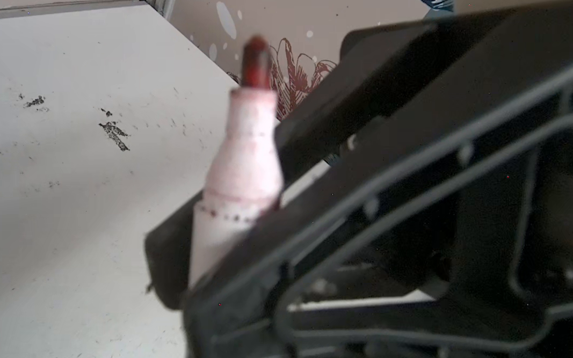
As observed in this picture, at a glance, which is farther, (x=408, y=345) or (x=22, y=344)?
(x=22, y=344)

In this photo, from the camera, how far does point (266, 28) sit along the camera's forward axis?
0.667 m

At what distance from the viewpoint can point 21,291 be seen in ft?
0.816

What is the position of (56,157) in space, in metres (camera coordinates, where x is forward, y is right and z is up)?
(0.346, -0.239, 0.022)

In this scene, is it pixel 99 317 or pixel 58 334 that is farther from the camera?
pixel 99 317

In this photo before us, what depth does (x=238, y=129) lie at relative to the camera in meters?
0.067

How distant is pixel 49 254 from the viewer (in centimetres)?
27.9

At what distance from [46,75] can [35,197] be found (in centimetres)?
18.2

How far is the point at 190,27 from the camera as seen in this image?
72.9 centimetres

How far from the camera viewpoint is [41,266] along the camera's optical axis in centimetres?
26.9

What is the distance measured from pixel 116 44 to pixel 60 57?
0.331 ft

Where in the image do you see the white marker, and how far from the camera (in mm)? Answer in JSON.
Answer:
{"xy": [240, 156], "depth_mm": 66}

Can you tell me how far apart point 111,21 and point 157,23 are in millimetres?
89

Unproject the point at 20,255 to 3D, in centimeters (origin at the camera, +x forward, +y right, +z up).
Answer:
(26.5, -22.1, -5.9)

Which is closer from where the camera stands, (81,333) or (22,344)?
(22,344)

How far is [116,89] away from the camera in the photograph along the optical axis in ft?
1.533

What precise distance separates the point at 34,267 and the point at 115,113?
22.4 cm

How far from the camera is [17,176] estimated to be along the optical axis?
1.012ft
